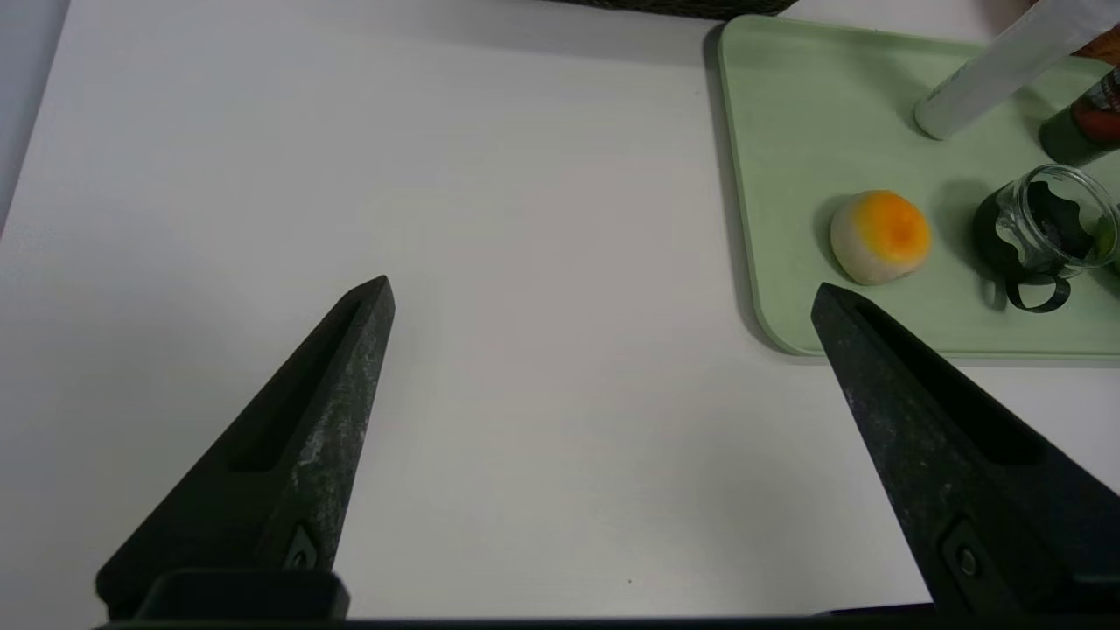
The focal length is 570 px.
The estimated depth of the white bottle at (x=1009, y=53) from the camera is 36.1 cm.
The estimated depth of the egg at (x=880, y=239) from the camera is 35.5 cm.
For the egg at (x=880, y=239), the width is 6.2 cm.
